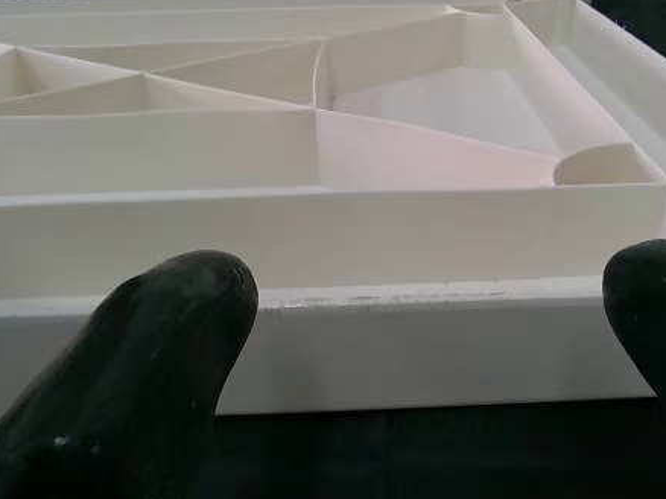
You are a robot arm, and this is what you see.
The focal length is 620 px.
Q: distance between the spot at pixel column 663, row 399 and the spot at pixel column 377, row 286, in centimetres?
Looks like 6.9cm.

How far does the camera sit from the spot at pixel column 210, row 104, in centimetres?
Roughly 21.0cm from the viewpoint.

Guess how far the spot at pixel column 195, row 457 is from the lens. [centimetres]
The spot at pixel column 195, row 457 sits about 7.9cm away.

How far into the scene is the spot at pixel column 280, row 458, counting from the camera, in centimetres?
14.5cm, roughly.

